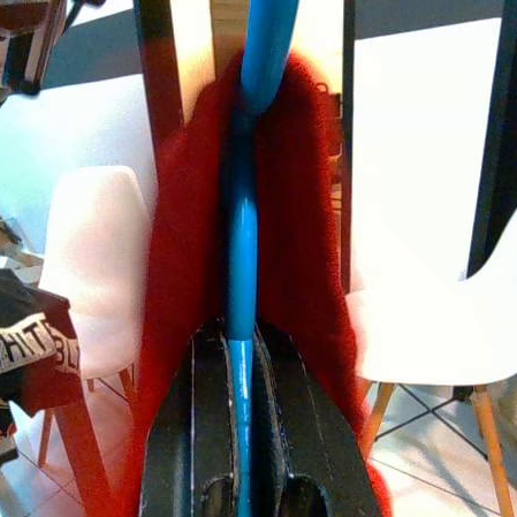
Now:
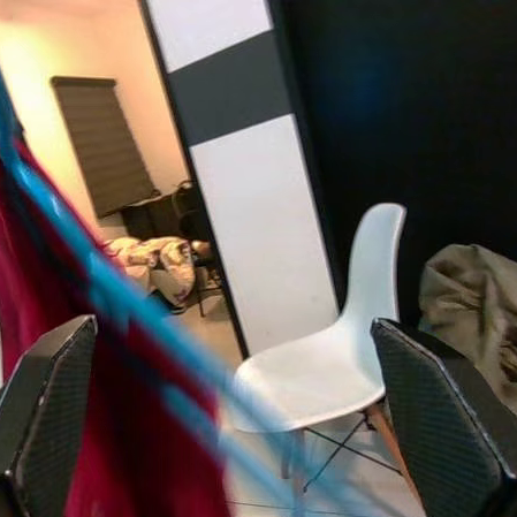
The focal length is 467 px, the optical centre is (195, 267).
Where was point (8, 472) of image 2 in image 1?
on the gripper
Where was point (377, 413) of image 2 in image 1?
[483, 392]
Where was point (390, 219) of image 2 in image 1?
out of view
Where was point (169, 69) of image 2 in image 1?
out of view
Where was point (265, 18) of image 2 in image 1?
out of view
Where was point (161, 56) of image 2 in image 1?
out of view
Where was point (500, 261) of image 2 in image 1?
out of view
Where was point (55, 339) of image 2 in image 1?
on the gripper
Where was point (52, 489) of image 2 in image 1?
on the gripper
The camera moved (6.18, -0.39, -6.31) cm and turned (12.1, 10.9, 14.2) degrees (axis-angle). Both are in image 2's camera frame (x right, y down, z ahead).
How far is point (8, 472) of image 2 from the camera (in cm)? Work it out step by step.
In image 1: it moves with the camera, so can't triangulate
Depth by eye ≈ 6.6 cm
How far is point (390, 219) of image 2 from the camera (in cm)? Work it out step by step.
In image 1: out of view, so can't triangulate
Depth by eye ≈ 93.2 cm
